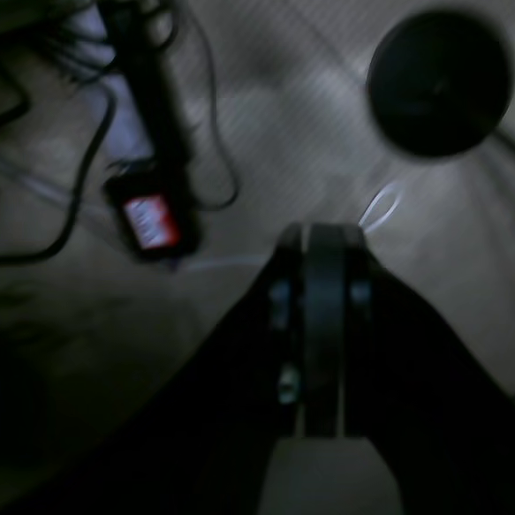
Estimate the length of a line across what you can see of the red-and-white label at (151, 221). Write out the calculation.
True span ≈ 7.4 cm
Edge pixels: (140, 197), (163, 247)
Apparent span = √((163 - 140)² + (247 - 197)²) = 55 px
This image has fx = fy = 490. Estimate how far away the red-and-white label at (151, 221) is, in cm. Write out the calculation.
Distance = focal length · true span / apparent span = 490 · 7.4 / 55 = 65.9 cm
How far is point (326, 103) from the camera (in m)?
0.69
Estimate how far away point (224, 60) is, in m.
0.63
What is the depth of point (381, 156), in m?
0.74
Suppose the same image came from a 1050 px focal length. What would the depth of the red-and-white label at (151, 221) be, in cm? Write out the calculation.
Distance = focal length · true span / apparent span = 1050 · 7.4 / 55 = 141.3 cm
